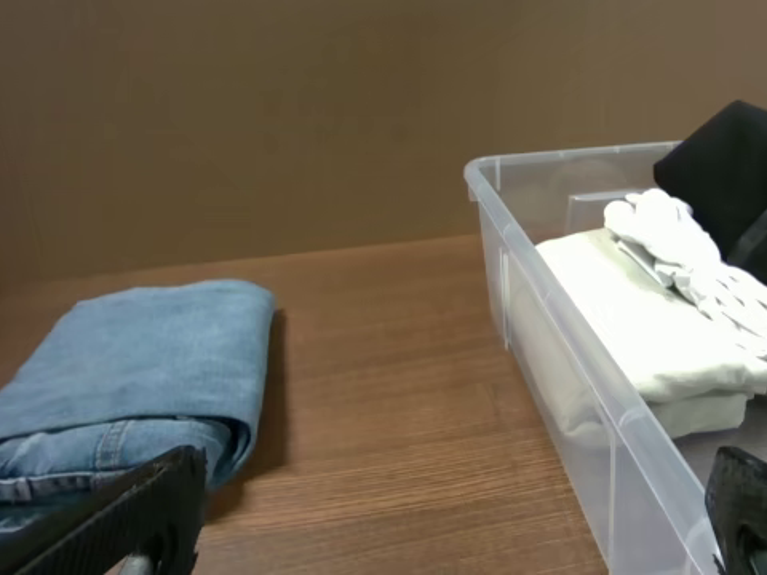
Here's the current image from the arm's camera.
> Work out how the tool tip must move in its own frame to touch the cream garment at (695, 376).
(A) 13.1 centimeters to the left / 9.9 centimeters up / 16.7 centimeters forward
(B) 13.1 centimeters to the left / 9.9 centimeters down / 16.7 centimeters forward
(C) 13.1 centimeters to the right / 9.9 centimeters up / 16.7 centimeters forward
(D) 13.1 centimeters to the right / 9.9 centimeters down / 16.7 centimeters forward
D
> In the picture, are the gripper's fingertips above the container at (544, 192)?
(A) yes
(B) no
B
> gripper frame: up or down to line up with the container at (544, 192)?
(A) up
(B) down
B
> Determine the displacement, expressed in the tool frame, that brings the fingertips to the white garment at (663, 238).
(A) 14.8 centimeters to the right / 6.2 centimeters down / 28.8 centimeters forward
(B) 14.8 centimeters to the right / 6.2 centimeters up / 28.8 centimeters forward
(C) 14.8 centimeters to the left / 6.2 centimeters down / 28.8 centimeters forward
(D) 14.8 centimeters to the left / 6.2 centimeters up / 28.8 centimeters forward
A
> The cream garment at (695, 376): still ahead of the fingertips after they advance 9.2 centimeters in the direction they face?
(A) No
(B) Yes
B
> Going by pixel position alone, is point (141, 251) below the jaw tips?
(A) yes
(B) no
B
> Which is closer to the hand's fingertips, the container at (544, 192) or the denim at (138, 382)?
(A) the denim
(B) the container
A
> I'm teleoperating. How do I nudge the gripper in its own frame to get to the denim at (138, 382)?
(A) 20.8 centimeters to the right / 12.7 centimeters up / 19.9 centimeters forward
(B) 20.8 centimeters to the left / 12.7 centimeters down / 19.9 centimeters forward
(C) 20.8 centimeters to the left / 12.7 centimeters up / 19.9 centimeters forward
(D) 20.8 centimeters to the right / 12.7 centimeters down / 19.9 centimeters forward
B
